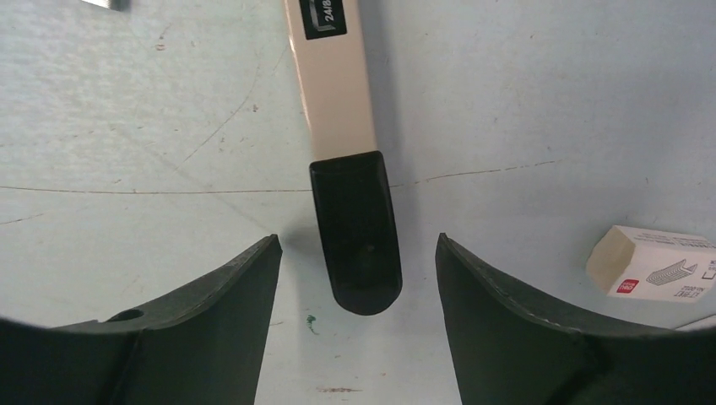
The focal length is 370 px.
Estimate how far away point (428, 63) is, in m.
0.140
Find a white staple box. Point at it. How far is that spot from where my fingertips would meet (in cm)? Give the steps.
Where the fingertips would meet: at (357, 244), depth ≈ 14.9 cm
White staple box: at (655, 263), depth ≈ 16.4 cm
Ahead = object depth − fingertip depth = 16.4 − 14.9 = 1.5 cm
Right of the fingertips ≈ 13.6 cm
Down from the fingertips ≈ 1.1 cm
Total distance = √(ahead² + right² + down²) = √(1.5² + 13.6² + 1.1²) = 13.7 cm
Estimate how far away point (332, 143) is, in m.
0.123
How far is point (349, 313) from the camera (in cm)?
17.7
